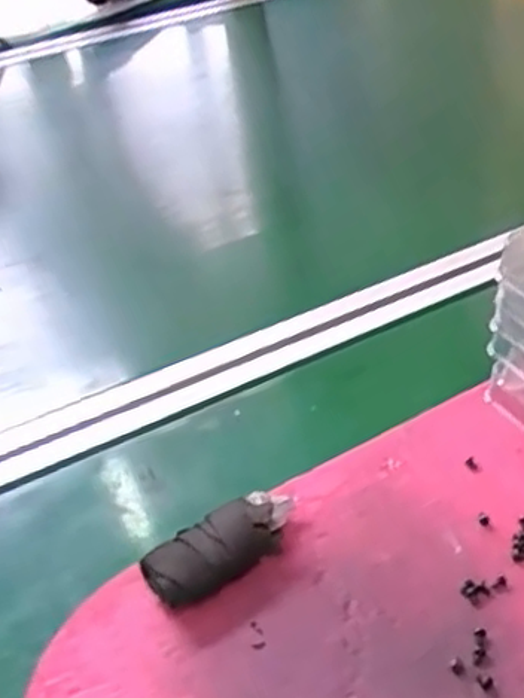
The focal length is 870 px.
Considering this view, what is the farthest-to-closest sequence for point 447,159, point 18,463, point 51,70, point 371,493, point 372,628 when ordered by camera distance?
point 447,159, point 51,70, point 18,463, point 371,493, point 372,628

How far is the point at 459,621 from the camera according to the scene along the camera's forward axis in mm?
337

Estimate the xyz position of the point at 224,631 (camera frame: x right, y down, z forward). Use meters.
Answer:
(-0.015, 0.115, 0.351)

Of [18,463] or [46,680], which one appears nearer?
[46,680]

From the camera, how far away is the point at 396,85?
1.382m

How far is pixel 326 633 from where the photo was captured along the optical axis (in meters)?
0.343

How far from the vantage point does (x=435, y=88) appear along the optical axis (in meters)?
1.392

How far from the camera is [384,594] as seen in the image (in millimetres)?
356

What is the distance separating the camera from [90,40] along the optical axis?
1.026 m

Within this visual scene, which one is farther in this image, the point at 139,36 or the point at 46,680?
the point at 139,36

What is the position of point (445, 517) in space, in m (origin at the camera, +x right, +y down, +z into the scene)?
(0.083, 0.075, 0.380)

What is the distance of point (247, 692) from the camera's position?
32.8cm

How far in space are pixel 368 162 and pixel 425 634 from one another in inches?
48.05

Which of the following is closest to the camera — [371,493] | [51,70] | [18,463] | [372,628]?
[372,628]

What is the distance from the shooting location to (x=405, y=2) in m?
1.268

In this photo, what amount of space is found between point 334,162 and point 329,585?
3.901 ft

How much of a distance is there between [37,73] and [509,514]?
0.868 meters

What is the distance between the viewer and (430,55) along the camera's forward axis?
1.346 m

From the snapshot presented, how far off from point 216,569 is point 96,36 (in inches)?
32.70

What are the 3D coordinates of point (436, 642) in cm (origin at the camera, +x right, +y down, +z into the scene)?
(6.9, 11.5, 33.2)

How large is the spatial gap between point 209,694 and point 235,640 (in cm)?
2.4

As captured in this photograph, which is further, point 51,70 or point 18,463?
point 51,70

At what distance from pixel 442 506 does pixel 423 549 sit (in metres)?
0.025
